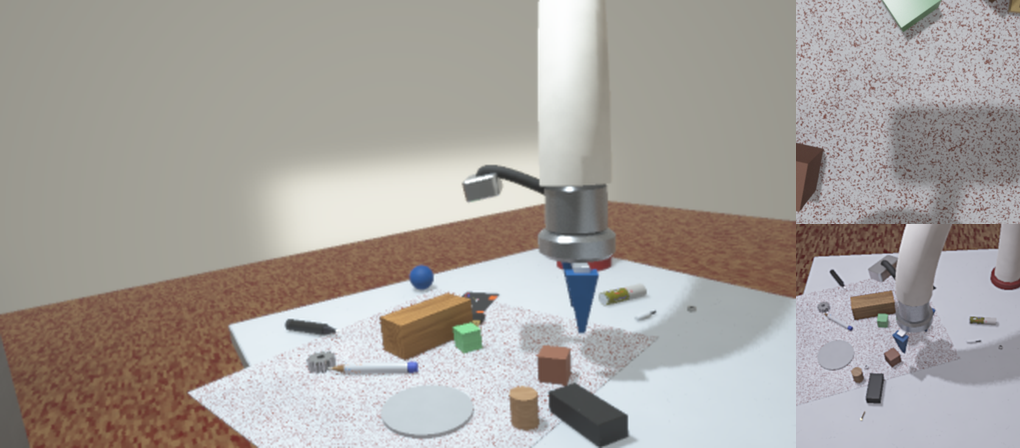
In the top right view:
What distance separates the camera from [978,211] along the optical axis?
0.624 ft

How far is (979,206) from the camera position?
19.0 cm

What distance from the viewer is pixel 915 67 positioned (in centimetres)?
17.6

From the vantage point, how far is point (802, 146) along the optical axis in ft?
0.59

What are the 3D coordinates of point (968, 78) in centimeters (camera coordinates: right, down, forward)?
(3.6, -2.0, 17.7)

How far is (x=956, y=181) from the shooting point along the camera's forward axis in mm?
187

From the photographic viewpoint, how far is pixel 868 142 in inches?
7.25

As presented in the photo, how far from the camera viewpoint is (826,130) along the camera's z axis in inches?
7.22

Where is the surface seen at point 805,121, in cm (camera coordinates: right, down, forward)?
(-6.2, 0.6, 18.3)

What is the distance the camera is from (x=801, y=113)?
182 millimetres

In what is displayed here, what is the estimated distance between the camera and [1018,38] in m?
0.17
